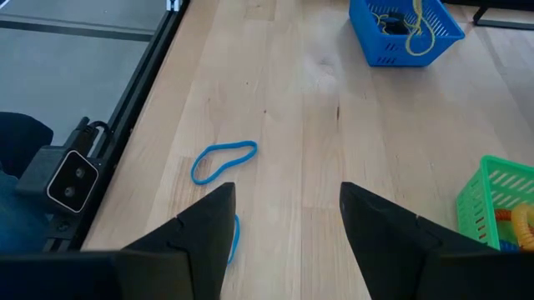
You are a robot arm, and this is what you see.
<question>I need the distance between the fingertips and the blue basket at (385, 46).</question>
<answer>310 mm</answer>
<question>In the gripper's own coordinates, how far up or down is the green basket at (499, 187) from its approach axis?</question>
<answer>67 mm down</answer>
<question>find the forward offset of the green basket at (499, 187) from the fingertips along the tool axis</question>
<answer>125 mm</answer>
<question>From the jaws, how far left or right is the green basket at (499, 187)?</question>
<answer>205 mm right</answer>
